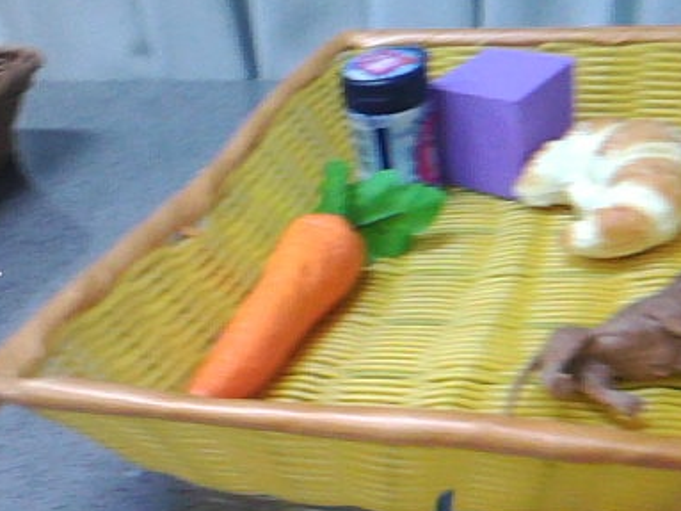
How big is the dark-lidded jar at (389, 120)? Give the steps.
Physical size ≈ 6.4 cm
Opposite edges: (381, 49), (396, 171)
Size in pixels = sqrt((396 - 381)^2 + (171 - 49)^2) = 123 px
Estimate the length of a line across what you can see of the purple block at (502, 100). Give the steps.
Physical size ≈ 8.6 cm
Opposite edges: (499, 194), (504, 48)
Size in pixels = sqrt((504 - 499)^2 + (194 - 48)^2) = 146 px
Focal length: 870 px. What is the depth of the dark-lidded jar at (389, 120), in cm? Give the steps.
Depth = focal length * physical size / size in pixels = 870 * 6.4 / 123 = 45.3 cm
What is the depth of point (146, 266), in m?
0.36
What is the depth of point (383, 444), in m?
0.24
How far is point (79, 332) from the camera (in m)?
0.31
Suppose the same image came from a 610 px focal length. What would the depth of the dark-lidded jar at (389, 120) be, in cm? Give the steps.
Depth = focal length * physical size / size in pixels = 610 * 6.4 / 123 = 31.7 cm
